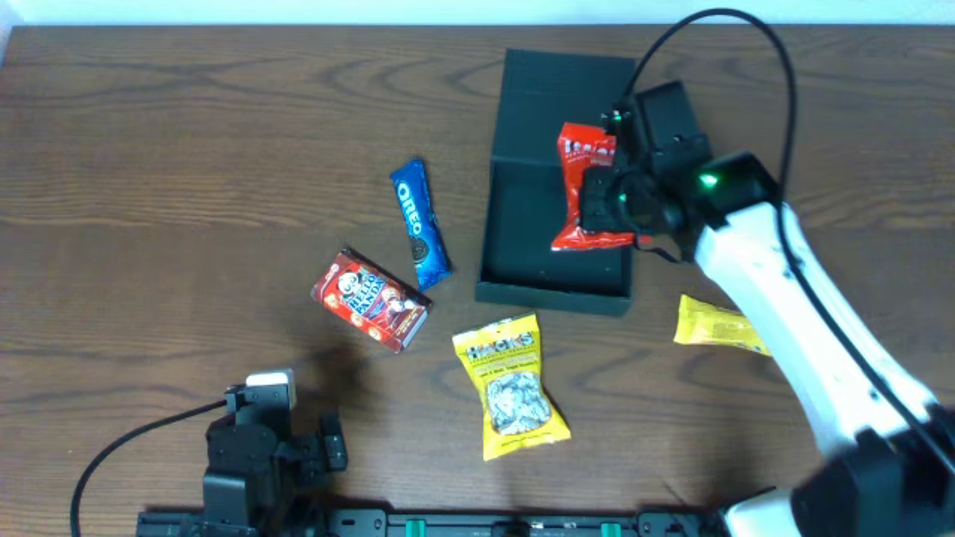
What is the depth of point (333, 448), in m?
0.71
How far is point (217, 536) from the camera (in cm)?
56.9
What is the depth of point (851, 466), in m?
0.40
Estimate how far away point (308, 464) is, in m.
0.69
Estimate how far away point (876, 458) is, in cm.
39.6
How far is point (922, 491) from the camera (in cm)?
44.0
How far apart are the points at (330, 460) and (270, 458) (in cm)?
15.6
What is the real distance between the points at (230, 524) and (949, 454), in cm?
52.7
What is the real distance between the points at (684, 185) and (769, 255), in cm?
8.1
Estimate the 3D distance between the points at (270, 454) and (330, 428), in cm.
14.0
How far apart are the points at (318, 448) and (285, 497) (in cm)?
6.0
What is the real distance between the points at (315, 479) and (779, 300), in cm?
48.6
